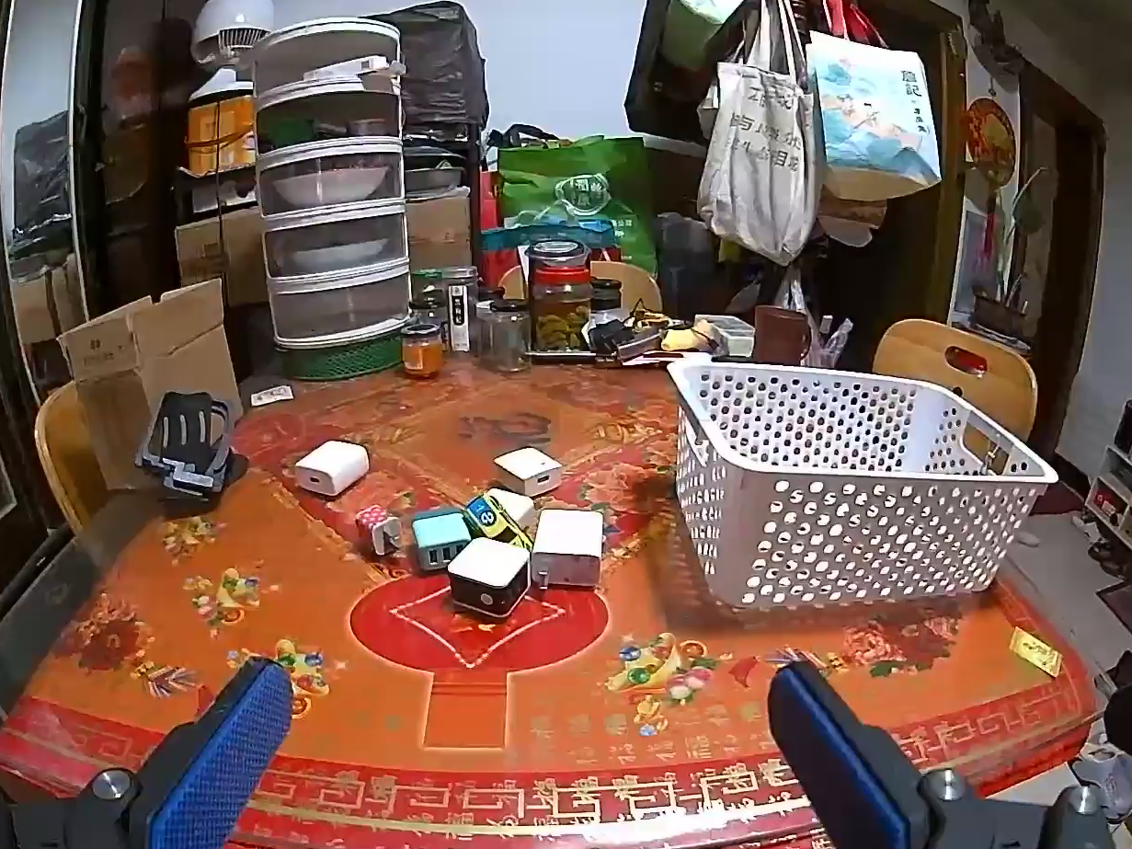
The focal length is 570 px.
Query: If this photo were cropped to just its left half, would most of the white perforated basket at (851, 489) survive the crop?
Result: no
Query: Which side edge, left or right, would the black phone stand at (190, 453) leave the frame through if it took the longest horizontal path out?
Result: right
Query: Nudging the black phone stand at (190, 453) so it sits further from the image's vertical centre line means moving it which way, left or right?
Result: left
